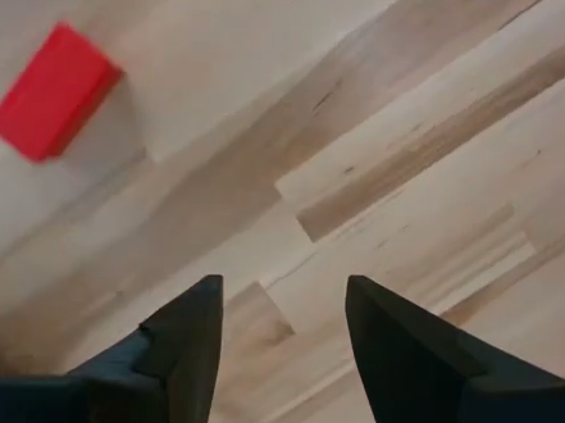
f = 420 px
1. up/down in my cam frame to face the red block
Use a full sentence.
For the fingers to point right at the red block, the wrist-cam view says move up.
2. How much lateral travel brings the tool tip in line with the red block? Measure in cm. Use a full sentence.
The TCP must translate sideways to align with the red block, by 10.0 cm to the left.
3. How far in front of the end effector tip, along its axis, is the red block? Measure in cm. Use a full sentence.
Counting only the direction the gripper points, the red block is ahead of the jaw tips by 9.5 cm.
